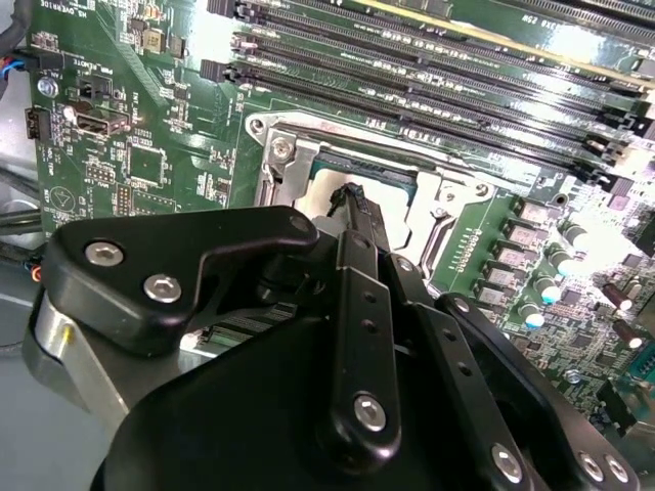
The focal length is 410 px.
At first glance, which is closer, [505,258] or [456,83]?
[456,83]

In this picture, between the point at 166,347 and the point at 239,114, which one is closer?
the point at 166,347

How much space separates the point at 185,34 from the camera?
5.96 inches

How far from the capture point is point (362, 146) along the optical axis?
0.160 meters

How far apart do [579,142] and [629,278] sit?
0.071 metres

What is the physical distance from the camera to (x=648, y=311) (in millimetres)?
180

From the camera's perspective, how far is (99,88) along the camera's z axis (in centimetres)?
16.2

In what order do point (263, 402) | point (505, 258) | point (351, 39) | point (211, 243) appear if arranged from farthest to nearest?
point (505, 258) → point (351, 39) → point (211, 243) → point (263, 402)

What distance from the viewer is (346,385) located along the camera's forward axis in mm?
67

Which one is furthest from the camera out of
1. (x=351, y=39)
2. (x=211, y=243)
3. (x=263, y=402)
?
(x=351, y=39)

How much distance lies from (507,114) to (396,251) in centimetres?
6.8

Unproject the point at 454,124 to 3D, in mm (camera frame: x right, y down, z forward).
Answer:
(49, -45, 153)

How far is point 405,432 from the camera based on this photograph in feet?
0.241

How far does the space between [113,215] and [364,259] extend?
137 mm

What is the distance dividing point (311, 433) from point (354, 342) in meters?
0.019

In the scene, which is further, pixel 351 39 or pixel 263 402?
pixel 351 39

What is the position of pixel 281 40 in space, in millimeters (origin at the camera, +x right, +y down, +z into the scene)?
(-16, -73, 145)

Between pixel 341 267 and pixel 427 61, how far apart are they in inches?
3.45

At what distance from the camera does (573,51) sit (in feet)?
0.456

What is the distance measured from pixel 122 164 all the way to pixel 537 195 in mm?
178

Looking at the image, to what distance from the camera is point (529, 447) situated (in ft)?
0.293

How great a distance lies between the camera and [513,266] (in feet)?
0.583

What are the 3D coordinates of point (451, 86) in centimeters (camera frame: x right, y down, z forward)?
(4.6, -5.7, 14.7)
